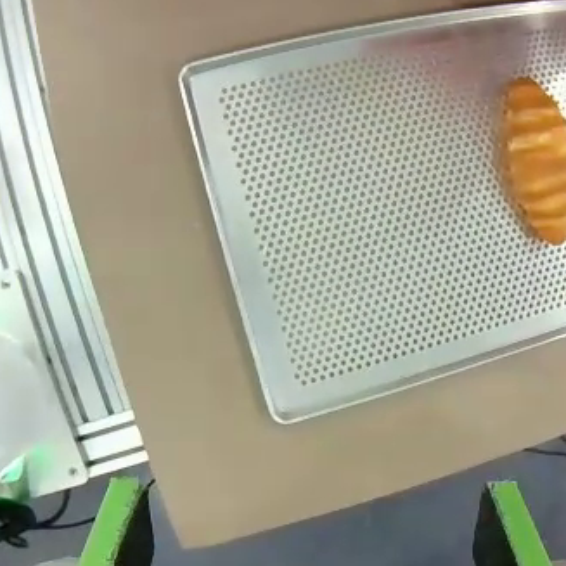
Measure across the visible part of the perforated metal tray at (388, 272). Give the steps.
Real size ≈ 30.8 cm
Edges: (387, 23), (476, 363)
Apparent size = √((476 − 387)² + (363 − 23)²) = 351 px
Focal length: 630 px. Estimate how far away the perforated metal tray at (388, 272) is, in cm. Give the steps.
Depth = focal length × real size ÷ apparent size = 630 × 30.8 ÷ 351 = 55.3 cm
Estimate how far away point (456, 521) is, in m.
1.547
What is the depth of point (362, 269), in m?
0.522
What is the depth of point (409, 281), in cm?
52.8
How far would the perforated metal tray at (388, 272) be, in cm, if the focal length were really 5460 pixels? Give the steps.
Depth = focal length × real size ÷ apparent size = 5460 × 30.8 ÷ 351 = 479.1 cm
